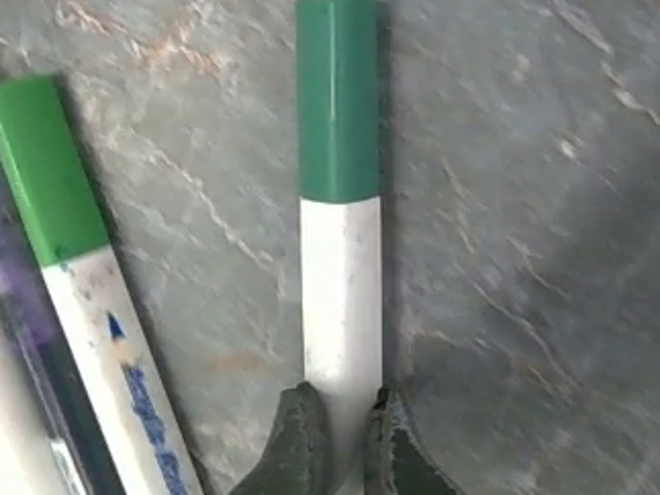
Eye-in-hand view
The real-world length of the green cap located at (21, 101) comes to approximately 1.2 inches.
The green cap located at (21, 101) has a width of 0.5 inches.
